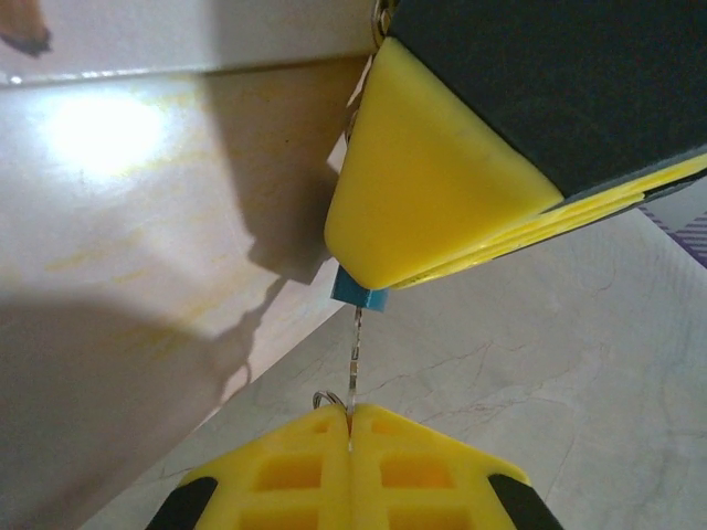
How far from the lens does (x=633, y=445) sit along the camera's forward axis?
26.5 centimetres

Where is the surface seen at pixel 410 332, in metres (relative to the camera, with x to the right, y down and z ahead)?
(0.035, 0.036, 0.238)

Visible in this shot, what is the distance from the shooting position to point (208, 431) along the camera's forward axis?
0.163 meters

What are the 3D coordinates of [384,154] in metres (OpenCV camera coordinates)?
(0.006, -0.018, 0.071)

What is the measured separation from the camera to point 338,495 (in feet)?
0.196

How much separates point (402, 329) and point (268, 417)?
0.300 feet

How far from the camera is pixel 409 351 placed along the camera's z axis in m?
0.230

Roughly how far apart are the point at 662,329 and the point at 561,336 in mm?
142

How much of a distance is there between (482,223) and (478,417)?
0.615 ft

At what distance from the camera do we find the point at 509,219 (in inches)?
2.41

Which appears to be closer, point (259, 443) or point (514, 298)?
point (259, 443)

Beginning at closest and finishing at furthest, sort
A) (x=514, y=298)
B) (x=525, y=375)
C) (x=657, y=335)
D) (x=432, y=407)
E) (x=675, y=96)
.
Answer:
(x=675, y=96), (x=432, y=407), (x=525, y=375), (x=514, y=298), (x=657, y=335)

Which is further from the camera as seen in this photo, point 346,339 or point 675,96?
point 346,339

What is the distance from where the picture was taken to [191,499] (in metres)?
0.059

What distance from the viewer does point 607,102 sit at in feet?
0.188

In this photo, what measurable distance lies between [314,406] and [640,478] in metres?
0.205

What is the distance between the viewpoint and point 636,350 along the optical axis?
0.331 m

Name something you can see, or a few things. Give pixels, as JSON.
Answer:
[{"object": "tiny teal-blue padlock", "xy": [358, 294]}, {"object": "key", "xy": [355, 354]}]
